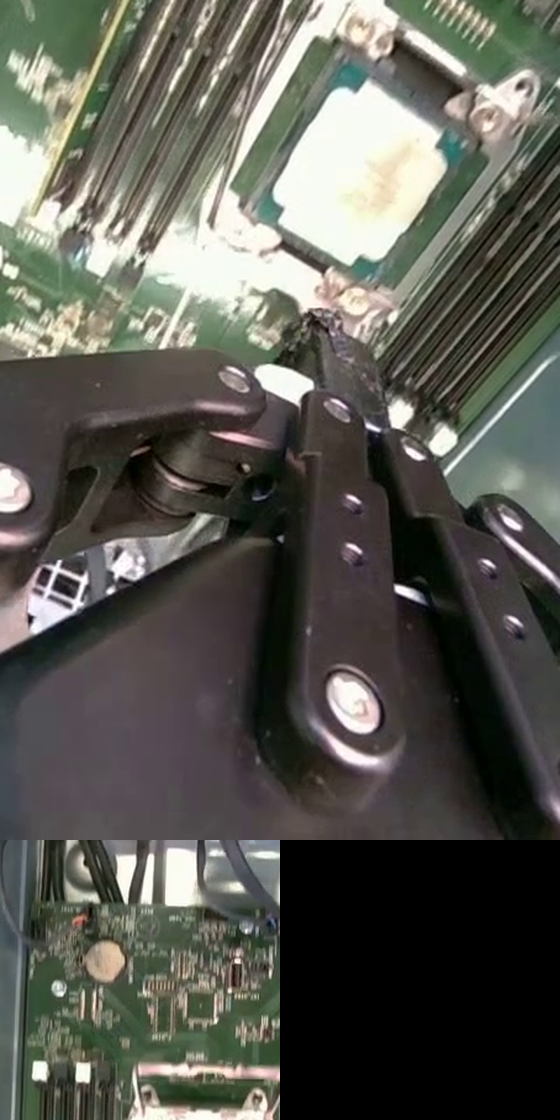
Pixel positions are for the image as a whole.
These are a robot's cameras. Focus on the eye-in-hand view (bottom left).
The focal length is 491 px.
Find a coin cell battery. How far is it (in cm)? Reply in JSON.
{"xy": [104, 960], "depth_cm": 24.6}
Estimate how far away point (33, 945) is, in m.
0.23
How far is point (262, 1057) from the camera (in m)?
0.25
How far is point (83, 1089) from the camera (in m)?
0.24
